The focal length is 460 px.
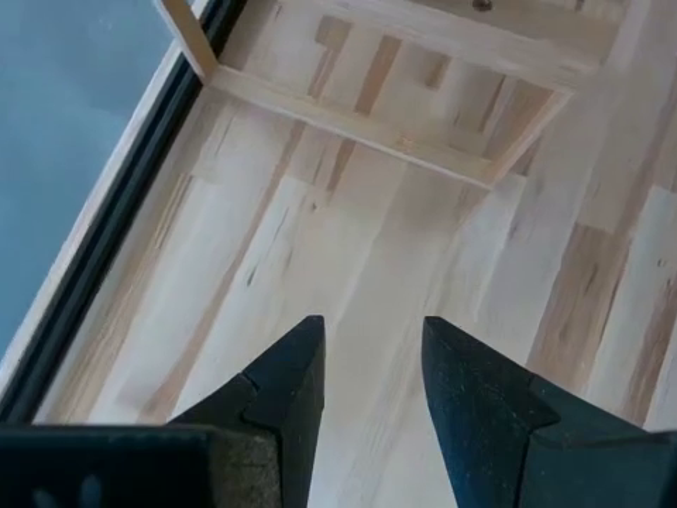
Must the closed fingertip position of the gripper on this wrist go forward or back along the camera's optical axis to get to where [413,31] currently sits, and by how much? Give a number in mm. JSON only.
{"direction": "forward", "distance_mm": 106}

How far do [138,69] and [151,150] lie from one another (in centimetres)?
117.1

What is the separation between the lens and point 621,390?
320mm

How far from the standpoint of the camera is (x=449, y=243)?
1.143 feet

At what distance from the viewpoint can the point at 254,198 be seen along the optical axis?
1.195 ft

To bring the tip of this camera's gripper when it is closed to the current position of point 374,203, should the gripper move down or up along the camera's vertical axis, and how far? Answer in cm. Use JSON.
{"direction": "up", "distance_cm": 5.9}

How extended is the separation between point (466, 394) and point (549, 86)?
7.28 inches

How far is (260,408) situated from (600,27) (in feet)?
0.702

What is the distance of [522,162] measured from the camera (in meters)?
0.359

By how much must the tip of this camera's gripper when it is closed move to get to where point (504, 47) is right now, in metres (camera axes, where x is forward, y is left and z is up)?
(0.093, -0.063, 0.112)

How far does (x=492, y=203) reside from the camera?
13.88 inches

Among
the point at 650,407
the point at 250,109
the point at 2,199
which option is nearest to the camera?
the point at 650,407

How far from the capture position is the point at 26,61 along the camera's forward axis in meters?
1.384

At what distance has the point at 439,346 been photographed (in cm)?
9.1

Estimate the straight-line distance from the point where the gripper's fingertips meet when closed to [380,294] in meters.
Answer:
0.235

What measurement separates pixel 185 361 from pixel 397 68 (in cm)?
28.9

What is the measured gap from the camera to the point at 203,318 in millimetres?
347

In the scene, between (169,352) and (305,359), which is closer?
(305,359)

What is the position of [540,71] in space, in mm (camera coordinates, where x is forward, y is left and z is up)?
(207, -92, 83)

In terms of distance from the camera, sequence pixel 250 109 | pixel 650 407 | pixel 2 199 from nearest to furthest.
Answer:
pixel 650 407 → pixel 250 109 → pixel 2 199

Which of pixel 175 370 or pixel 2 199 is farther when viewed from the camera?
pixel 2 199

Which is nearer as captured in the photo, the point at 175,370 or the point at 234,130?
the point at 175,370

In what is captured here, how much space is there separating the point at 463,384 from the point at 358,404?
10.35 inches

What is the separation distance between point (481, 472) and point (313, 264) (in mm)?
282

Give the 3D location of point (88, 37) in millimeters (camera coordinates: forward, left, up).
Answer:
(1385, 764, 661)

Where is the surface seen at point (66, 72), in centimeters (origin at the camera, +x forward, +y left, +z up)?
(136.5, 81.7, 54.5)

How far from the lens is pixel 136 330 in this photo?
34.8 cm
